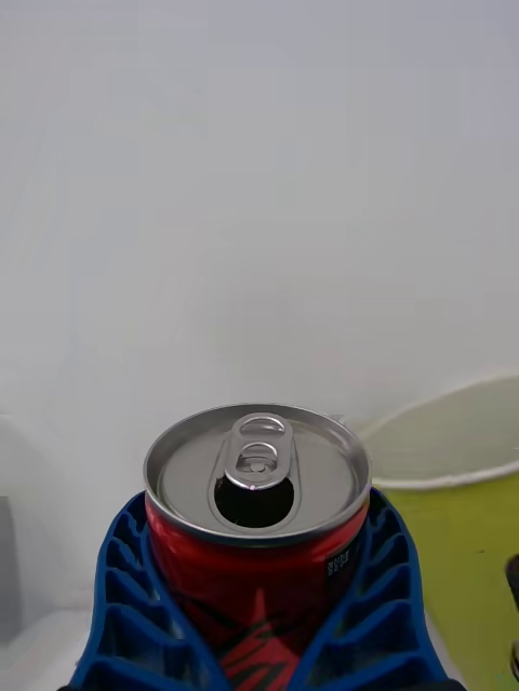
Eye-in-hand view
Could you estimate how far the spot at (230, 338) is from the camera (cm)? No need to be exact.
Depth: 51 cm.
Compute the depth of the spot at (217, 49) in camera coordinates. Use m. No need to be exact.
Depth: 0.44 m.
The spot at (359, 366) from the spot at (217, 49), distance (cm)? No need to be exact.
It comes to 36 cm.
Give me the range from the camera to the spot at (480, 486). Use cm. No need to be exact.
Around 24 cm.
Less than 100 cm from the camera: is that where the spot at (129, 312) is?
yes
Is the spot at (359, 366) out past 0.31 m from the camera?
yes
